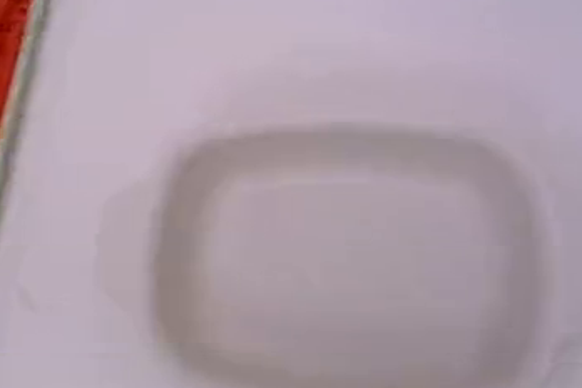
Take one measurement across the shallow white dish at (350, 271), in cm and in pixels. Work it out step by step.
True size ≈ 18.6 cm
Opposite edges: (153, 275), (544, 275)
Size in pixels = 544 − 153 = 391 px
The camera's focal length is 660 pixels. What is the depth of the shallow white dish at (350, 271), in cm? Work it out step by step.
Depth = focal length × true size ÷ size in pixels = 660 × 18.6 ÷ 391 = 31.4 cm
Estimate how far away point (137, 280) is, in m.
0.325
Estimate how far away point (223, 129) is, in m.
0.346
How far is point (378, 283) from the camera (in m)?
0.339
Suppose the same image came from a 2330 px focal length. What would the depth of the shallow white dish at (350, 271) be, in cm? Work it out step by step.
Depth = focal length × true size ÷ size in pixels = 2330 × 18.6 ÷ 391 = 110.8 cm
